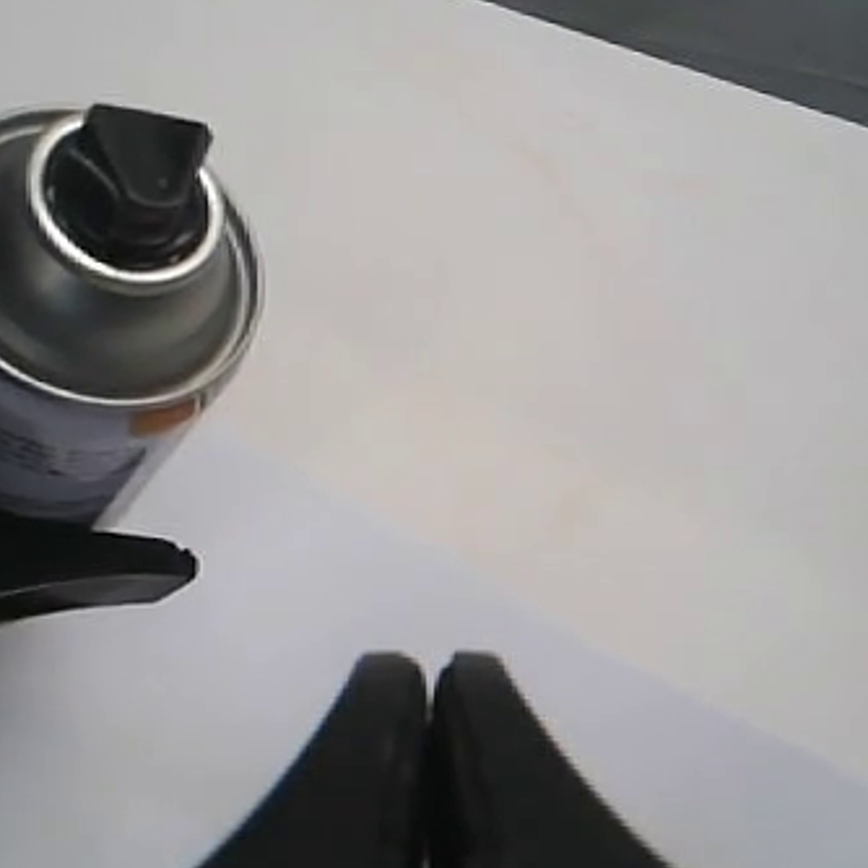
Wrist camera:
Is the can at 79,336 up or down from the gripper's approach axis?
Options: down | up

up

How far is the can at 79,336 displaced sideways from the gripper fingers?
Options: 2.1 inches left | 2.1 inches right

2.1 inches left

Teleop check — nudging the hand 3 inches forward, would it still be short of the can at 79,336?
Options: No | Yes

Yes

